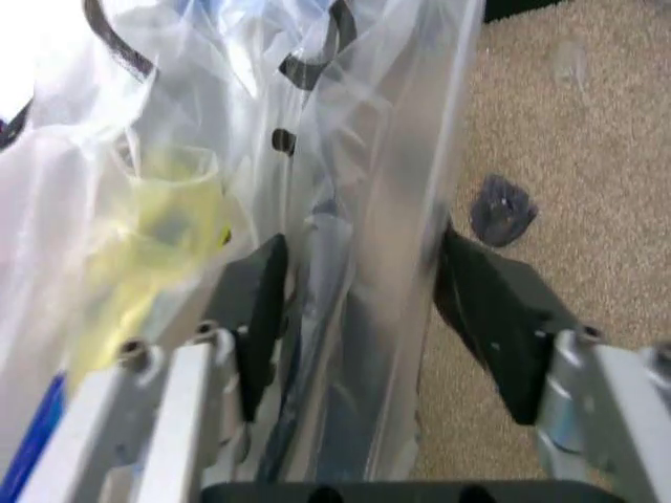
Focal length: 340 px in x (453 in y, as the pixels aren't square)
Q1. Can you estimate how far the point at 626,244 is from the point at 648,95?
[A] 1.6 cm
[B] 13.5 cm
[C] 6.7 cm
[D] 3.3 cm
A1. [B] 13.5 cm

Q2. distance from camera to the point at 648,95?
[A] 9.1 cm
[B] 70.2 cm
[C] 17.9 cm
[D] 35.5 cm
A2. [D] 35.5 cm

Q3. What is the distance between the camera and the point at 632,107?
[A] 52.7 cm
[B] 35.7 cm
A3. [B] 35.7 cm

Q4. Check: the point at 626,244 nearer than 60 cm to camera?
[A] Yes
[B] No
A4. [A] Yes

